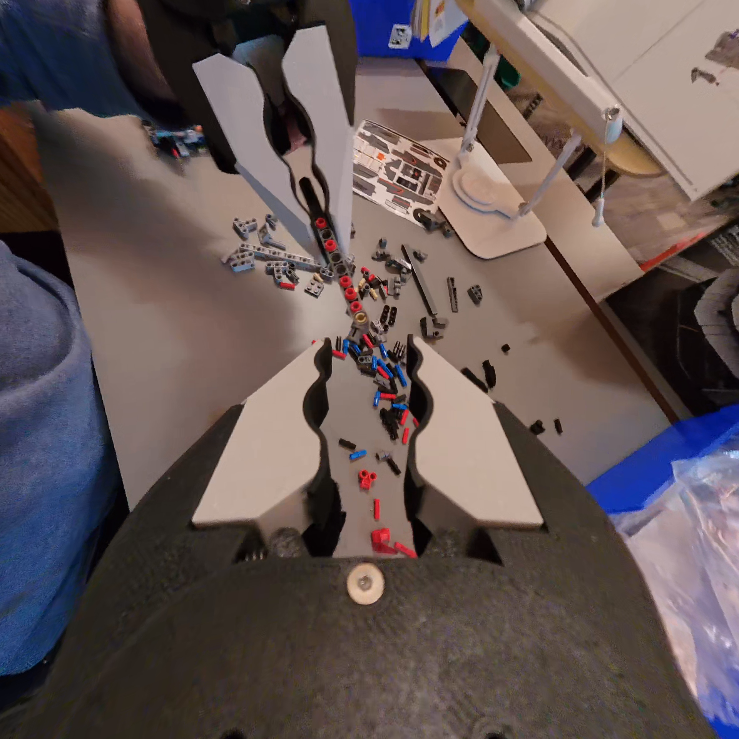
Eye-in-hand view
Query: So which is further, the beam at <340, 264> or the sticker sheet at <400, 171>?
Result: The sticker sheet
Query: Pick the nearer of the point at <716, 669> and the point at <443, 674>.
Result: The point at <443, 674>
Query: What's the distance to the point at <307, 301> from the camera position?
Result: About 33.1 centimeters
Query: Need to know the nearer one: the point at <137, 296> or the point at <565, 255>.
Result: The point at <137, 296>
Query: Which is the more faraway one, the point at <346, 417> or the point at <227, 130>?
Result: The point at <346, 417>
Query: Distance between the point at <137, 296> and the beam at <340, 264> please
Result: About 23.0 centimeters
